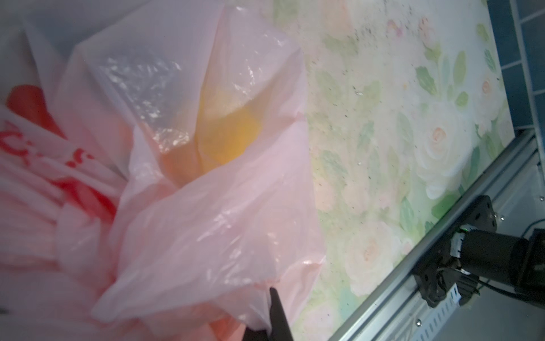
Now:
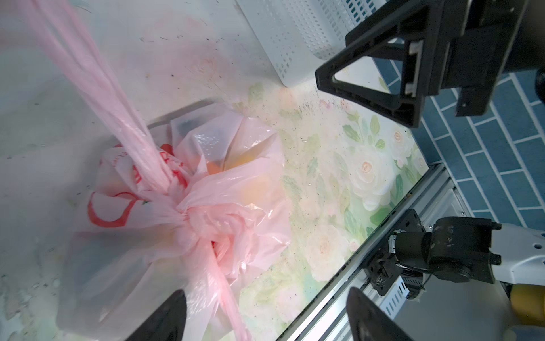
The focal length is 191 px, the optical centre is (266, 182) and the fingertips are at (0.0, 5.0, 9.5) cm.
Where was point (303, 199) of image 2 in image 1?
[349, 186]
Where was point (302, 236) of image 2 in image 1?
[342, 238]
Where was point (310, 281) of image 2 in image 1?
[347, 296]
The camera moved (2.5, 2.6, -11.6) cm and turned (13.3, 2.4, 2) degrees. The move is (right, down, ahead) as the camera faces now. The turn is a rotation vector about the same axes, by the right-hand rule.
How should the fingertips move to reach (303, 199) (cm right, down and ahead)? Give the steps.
Match in image 1: (349, 186)
Lens distortion: small
Without the rotation = (349, 186) rotated by (-13.3, -2.4, -2) degrees = (343, 228)
Parallax in x = 343 - 303 = 40 px
Pixels from centre = 343 - 266 = 77 px
Depth = (focal length · move right - pixels from centre · move ahead) / parallax = (191 · 2.5 - 77 · (-11.6)) / 40 = (477.5 - (-893.2)) / 40 = 1370.7 / 40 = 34.3 cm
Right of the camera ≈ 6.7 cm
Down from the camera ≈ 2.9 cm
Offset = (right, down, depth) - fingertips = (6.7, 2.9, 34.3) - (0.0, 5.0, 9.5) = (6.7, -2.1, 24.8) cm
Between the fingers? no
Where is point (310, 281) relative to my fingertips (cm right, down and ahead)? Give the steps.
Match in image 1: (347, 296)
Lens distortion: small
Without the rotation = (347, 296) rotated by (-13.3, -2.4, -2) degrees = (358, 360)
Parallax in y = 360 - 281 = 79 px
Pixels from centre = 360 - 182 = 178 px
Depth = (focal length · move down - pixels from centre · move ahead) / parallax = (191 · 2.6 - 178 · (-11.6)) / 79 = (496.6 - (-2064.8)) / 79 = 2561.4 / 79 = 32.4 cm
Right of the camera ≈ 7.5 cm
Down from the camera ≈ 15.6 cm
Offset = (right, down, depth) - fingertips = (7.5, 15.6, 32.4) - (0.0, 5.0, 9.5) = (7.5, 10.6, 22.9) cm
Between the fingers? no
